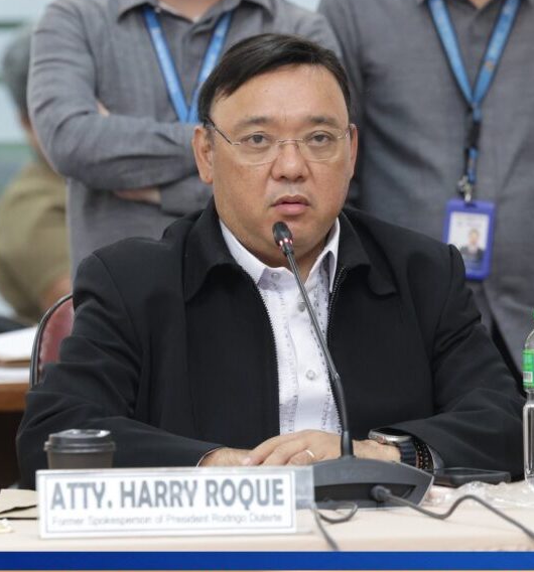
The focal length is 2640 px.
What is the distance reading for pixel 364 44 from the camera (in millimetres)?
7273

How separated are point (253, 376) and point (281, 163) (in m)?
0.42

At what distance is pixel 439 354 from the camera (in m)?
5.49

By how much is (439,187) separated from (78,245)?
39.0 inches

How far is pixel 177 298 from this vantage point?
206 inches

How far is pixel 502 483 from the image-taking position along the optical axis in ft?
14.9

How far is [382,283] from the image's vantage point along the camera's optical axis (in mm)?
5492

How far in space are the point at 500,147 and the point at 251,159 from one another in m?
1.98

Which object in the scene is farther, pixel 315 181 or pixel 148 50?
pixel 148 50

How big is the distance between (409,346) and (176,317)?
53 centimetres

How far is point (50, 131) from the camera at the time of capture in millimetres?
6907

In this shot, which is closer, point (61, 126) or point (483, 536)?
point (483, 536)

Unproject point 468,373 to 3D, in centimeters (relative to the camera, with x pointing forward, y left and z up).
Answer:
(537, -41, -18)

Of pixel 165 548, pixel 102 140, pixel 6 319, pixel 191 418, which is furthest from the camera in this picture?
pixel 6 319

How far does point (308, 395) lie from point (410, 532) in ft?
5.97

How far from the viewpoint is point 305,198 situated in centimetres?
523

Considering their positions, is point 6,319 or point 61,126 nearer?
point 61,126

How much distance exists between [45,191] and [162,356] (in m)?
5.29

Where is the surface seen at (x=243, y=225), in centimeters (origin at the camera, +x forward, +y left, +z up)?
(538, 5, 12)

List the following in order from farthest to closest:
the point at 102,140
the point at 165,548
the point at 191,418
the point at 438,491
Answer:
the point at 102,140
the point at 191,418
the point at 438,491
the point at 165,548

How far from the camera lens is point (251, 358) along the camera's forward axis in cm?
522

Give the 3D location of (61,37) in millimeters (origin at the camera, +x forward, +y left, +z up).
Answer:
(7005, 544, 658)

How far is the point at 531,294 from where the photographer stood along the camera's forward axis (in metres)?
7.18
